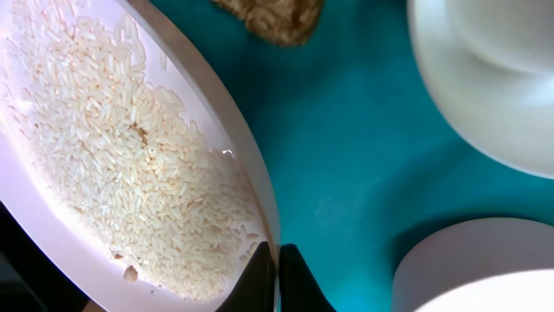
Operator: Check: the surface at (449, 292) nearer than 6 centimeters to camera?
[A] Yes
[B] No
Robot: [B] No
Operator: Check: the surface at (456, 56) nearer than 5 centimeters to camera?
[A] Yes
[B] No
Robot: [B] No
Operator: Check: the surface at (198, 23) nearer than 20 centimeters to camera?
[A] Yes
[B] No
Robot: [A] Yes
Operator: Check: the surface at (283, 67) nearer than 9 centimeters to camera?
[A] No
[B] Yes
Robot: [A] No
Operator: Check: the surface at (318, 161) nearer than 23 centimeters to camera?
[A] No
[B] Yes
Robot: [B] Yes
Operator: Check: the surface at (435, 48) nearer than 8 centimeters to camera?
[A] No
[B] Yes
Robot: [A] No
